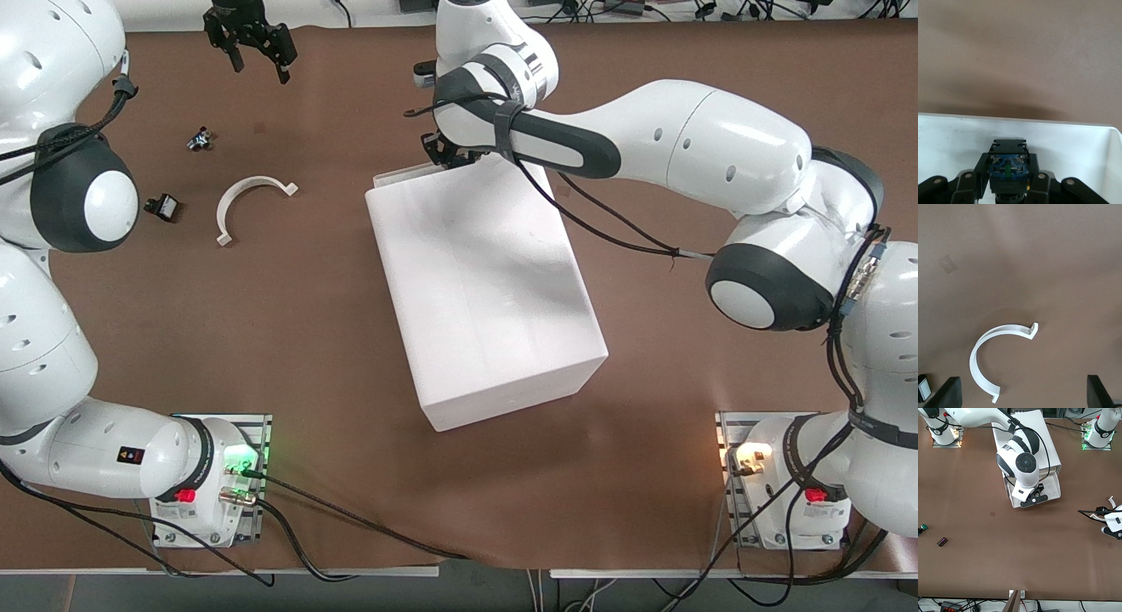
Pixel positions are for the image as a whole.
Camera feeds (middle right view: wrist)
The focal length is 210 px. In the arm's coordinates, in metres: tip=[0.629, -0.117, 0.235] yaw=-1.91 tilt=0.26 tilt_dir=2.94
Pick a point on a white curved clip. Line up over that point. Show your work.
White curved clip: at (974, 366)
Where the gripper would land: (1028, 288)
Error right in the image ~ -0.114 m
Error up in the image ~ -0.157 m
Image right, in the arm's axes = (cos(yaw), sin(yaw)) = (cos(-1.91), sin(-1.91)) = (-0.333, -0.943)
Image up, in the arm's axes = (-sin(yaw), cos(yaw)) = (0.943, -0.333)
Move = error right * image right + error up * image up = -0.114 * (-0.333, -0.943) + (-0.157) * (0.943, -0.333) = (-0.110, 0.160) m
Target = tip + move = (0.629, -0.117) + (-0.110, 0.160) = (0.519, 0.043) m
Length of the move = sqrt((-0.110)**2 + 0.160**2) = 0.194 m
Lined up already (within 0.02 m)? 0.194 >= 0.02, so no
